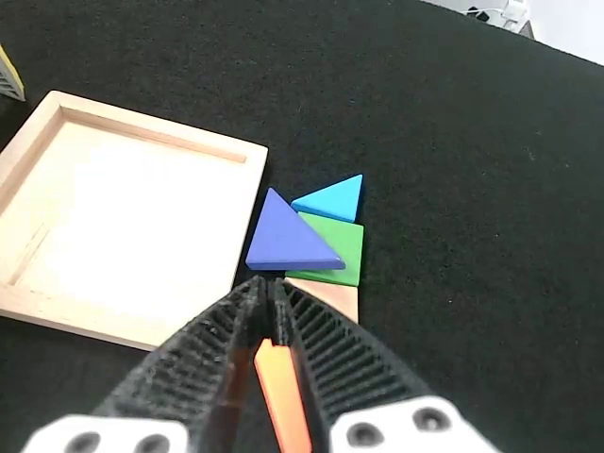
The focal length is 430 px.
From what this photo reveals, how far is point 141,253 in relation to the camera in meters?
0.198

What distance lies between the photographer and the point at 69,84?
0.813 feet

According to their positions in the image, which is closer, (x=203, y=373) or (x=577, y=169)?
(x=203, y=373)

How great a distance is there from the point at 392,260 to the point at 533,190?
0.116 meters

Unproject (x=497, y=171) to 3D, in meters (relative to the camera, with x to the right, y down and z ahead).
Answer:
(0.127, -0.031, 0.272)

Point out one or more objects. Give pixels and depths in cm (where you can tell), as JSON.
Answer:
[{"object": "orange strip", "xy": [278, 382]}, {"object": "green square", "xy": [342, 247], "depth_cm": 21.2}, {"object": "purple triangle", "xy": [287, 242], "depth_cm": 20.4}, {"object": "cyan triangle", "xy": [335, 198], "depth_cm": 22.7}]

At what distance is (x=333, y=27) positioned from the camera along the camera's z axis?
319 mm

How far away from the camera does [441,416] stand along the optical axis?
78 mm

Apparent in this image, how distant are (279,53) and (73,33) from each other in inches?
5.16

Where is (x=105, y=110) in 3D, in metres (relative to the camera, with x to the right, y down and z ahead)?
(-0.103, -0.059, 0.233)

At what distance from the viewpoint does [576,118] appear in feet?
1.040

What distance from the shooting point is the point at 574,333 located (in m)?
0.221

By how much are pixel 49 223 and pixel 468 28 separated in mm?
337

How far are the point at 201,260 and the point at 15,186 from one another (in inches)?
3.73

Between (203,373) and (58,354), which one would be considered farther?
(58,354)

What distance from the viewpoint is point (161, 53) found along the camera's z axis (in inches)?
10.77

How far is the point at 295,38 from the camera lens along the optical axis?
30.5cm

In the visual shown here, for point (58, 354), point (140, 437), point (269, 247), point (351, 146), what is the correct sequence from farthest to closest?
point (351, 146)
point (269, 247)
point (58, 354)
point (140, 437)
